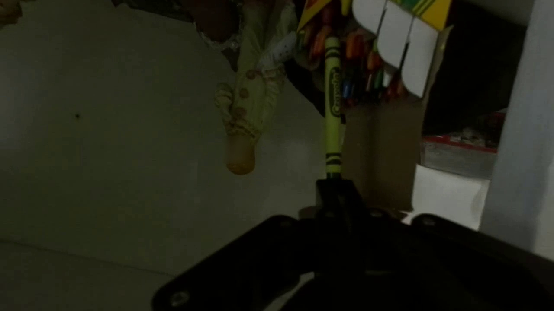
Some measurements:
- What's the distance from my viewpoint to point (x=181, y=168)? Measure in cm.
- 49.7 centimetres.
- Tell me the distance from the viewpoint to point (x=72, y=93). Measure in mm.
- 454 millimetres.
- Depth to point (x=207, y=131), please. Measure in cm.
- 50.7 centimetres.
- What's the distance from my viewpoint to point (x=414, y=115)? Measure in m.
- 0.172 metres.
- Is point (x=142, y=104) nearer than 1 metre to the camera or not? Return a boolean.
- True
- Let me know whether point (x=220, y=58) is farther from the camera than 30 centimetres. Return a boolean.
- True
